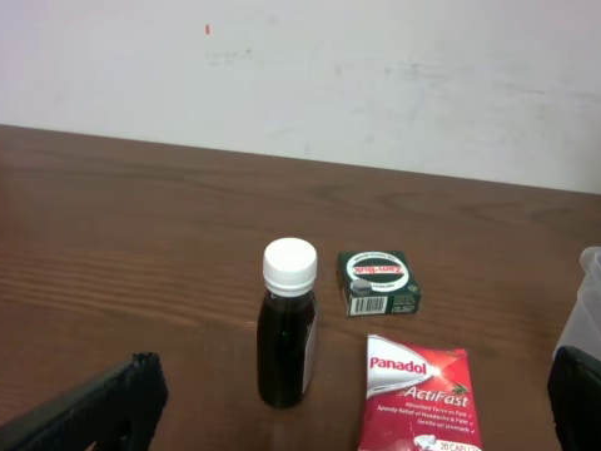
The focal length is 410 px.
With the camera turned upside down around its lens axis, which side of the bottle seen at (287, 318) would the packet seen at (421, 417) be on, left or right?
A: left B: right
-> A
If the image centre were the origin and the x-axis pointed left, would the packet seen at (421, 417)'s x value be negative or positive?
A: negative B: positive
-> A
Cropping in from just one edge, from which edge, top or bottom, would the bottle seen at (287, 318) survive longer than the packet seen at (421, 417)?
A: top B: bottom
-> B
